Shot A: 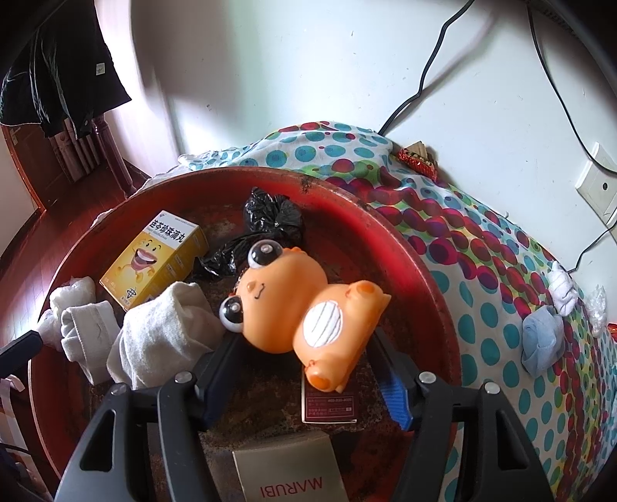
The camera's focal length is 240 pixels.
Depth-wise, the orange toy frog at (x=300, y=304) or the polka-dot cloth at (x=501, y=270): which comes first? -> the orange toy frog
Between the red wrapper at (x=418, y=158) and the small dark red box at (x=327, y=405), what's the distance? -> 313 mm
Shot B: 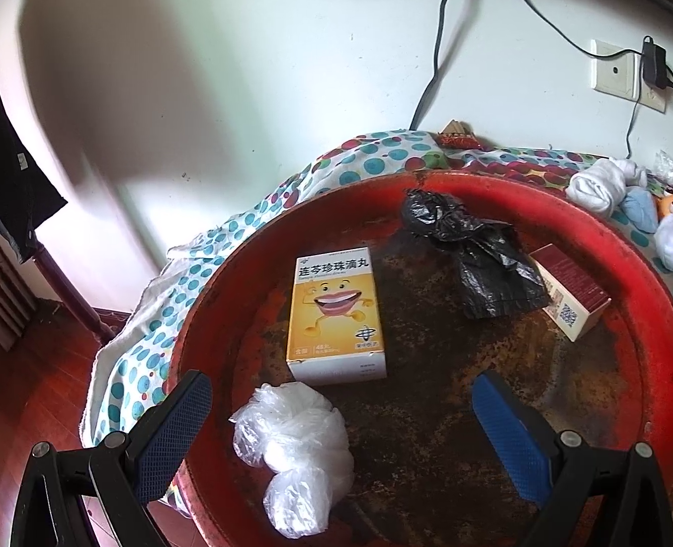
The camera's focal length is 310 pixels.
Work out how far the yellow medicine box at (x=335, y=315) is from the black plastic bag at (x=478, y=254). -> 105 mm
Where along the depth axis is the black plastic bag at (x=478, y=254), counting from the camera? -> 193 mm
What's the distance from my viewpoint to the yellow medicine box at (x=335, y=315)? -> 171 mm
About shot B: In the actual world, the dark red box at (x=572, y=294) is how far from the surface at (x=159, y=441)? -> 212 mm
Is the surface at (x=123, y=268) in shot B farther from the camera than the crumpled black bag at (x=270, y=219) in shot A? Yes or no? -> yes
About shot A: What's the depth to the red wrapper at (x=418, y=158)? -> 274 mm
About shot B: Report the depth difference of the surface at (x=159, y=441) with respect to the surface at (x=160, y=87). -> -366 mm
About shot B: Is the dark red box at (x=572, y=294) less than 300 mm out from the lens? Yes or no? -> yes
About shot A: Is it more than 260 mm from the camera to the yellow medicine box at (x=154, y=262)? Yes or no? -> no
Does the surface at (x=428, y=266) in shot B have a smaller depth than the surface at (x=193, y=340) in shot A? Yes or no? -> no
